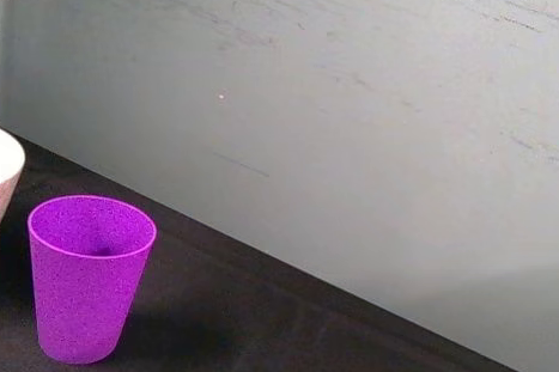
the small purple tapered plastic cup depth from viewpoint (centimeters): 29
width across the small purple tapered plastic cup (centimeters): 5
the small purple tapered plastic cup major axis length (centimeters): 10
